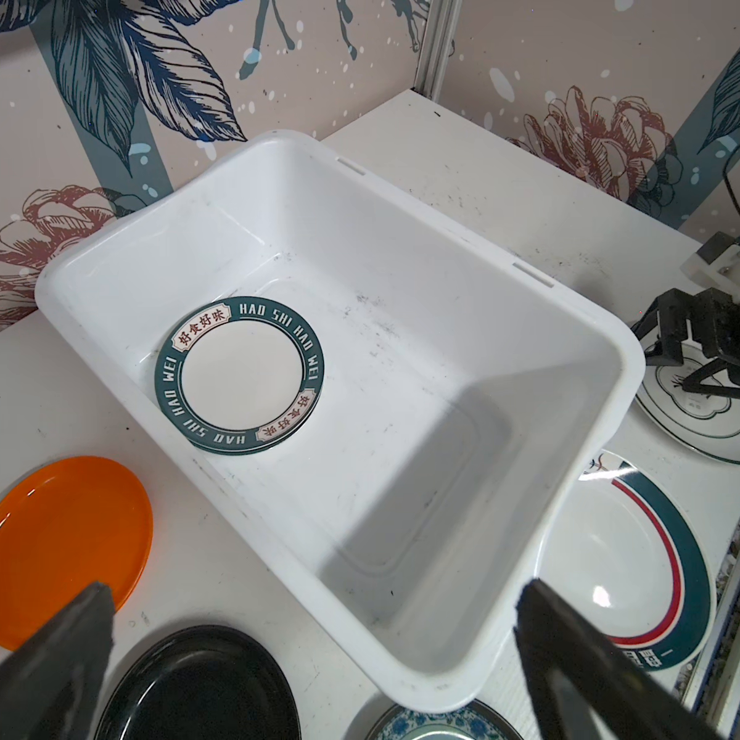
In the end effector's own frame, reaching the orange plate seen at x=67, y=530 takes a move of 0.221 m to the left, 0.212 m down and 0.217 m forward.
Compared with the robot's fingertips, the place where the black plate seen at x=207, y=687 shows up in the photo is lower.
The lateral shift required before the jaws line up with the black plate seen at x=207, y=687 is 0.081 m to the left.
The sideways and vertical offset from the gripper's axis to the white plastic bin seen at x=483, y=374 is 0.189 m to the right and 0.127 m down.
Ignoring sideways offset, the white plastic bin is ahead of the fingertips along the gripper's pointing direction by 0.336 m.
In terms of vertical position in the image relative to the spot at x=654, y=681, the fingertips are further up.
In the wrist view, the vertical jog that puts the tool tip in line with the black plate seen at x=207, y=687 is 0.271 m down.
